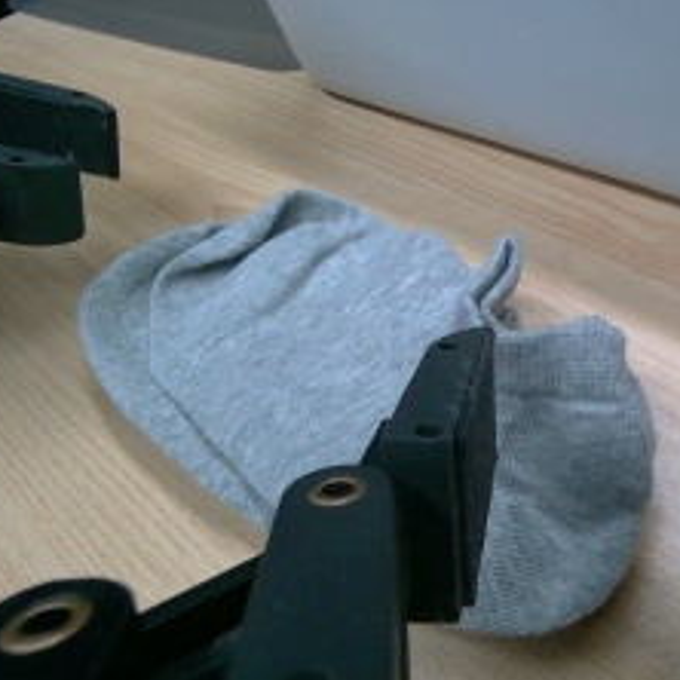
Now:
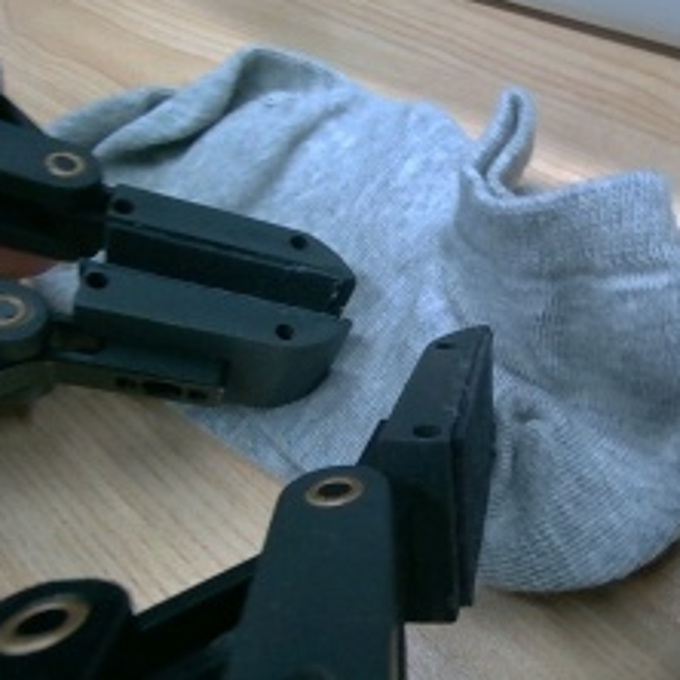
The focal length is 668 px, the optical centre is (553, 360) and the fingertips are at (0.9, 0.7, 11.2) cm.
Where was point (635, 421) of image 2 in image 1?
[573, 519]
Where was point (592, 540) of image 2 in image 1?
[521, 597]
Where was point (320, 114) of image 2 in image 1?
[341, 238]
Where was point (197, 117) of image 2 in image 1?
[244, 241]
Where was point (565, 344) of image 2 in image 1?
[524, 450]
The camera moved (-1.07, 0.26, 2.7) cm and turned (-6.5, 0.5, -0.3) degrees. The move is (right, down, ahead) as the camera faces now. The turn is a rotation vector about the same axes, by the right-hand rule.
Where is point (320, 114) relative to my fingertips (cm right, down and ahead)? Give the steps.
Same point in image 1: (341, 238)
Lens distortion: small
Corrected for the turn = (341, 238) rotated by (6.5, -0.5, 0.3) degrees = (329, 156)
Parallax in y = 156 - 114 = 42 px
Pixels from centre = 156 - 360 = -204 px
Depth = (focal length · move down - pixels from centre · move ahead) / parallax = (668 · 0.26 - (-204) · 2.7) / 42 = (173.68 - (-550.8)) / 42 = 724.48 / 42 = 17.2 cm
Right of the camera = (x - centre x) · depth / focal length = (320 - 553) · 17.2 / 668 = -6.0 cm
Down from the camera = (y - centre y) · depth / focal length = (114 - 360) · 17.2 / 668 = -6.3 cm
Offset = (right, down, depth) - fingertips = (-6.0, -6.3, 17.2) - (0.9, 0.7, 11.2) = (-6.9, -7.0, 6.0) cm
Between the fingers? no
